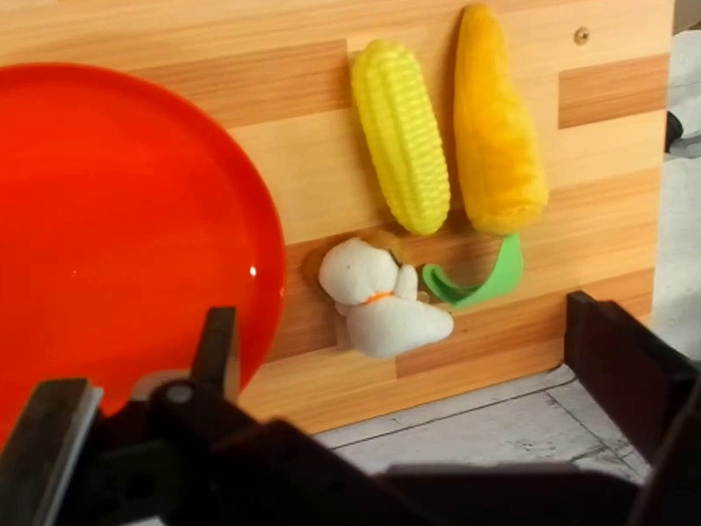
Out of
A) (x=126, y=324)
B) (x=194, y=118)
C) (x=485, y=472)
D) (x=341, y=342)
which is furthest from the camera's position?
(x=341, y=342)

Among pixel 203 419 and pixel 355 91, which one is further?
pixel 355 91

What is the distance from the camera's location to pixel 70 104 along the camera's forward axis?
25.4 centimetres

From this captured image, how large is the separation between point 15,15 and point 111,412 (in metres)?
0.18

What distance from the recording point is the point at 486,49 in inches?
11.50

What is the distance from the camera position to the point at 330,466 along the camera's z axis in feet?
0.29

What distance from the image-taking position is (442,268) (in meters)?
0.34

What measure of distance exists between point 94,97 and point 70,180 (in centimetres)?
3.7

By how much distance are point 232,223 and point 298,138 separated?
0.05 meters

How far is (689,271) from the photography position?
1.05 metres

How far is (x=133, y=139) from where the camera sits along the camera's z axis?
26.7cm

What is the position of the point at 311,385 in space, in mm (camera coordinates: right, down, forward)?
(-21, 66, 336)

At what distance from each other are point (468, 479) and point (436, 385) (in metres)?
0.27

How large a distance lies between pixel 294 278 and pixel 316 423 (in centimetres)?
8.7

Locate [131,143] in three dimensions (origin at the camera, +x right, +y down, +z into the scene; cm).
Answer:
(-9.5, -5.2, 26.7)

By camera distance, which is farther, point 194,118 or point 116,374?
point 116,374

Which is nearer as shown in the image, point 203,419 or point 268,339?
point 203,419

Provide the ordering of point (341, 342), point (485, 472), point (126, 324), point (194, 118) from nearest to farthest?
point (485, 472), point (194, 118), point (126, 324), point (341, 342)

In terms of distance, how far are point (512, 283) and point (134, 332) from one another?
187mm

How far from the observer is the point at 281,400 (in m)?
0.33

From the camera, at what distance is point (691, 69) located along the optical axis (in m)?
0.97

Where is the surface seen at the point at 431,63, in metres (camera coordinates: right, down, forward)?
(0.038, -0.095, 0.302)

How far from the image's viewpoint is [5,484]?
87 millimetres
